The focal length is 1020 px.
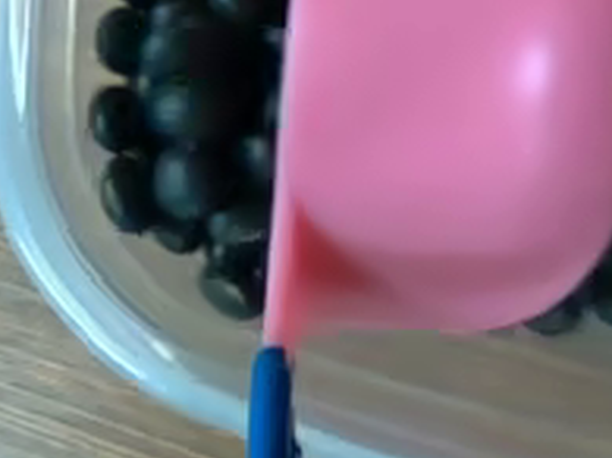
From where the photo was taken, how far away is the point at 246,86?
13.0cm

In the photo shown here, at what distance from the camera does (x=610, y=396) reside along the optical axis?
18.5 cm

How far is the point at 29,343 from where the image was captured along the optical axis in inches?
8.51

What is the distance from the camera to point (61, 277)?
126 mm

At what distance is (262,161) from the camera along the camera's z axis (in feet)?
0.435

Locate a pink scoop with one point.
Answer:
[494,1]

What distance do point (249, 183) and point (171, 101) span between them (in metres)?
0.015

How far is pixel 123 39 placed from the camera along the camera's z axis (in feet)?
0.427

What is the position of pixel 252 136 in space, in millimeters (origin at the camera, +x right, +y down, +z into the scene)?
(-7, -12, 132)

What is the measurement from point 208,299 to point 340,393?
0.070 meters

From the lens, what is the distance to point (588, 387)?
186 mm

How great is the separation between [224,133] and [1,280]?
10.3 centimetres

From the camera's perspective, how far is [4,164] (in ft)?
0.410

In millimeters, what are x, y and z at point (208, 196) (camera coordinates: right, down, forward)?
(-13, -4, 130)
